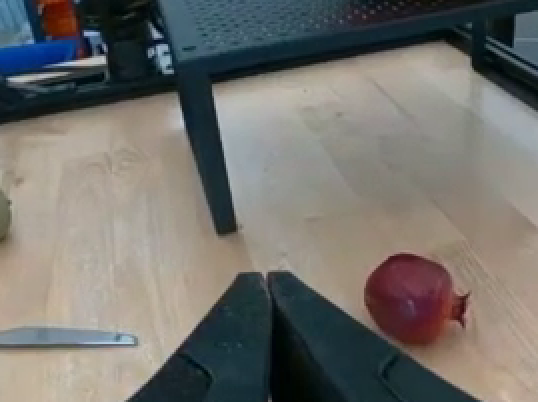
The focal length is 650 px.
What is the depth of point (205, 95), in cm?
42.0
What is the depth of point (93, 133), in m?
0.680
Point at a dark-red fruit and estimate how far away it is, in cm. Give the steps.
Location: (417, 305)
Opposite edges: (383, 262), (441, 333)
Apparent span = sqrt((441 - 383)**2 + (333 - 262)**2) = 92 px
Physical span ~ 4.7 cm
Depth = focal length * physical span / apparent span = 650 * 4.7 / 92 = 33.2 cm
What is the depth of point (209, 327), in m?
0.082
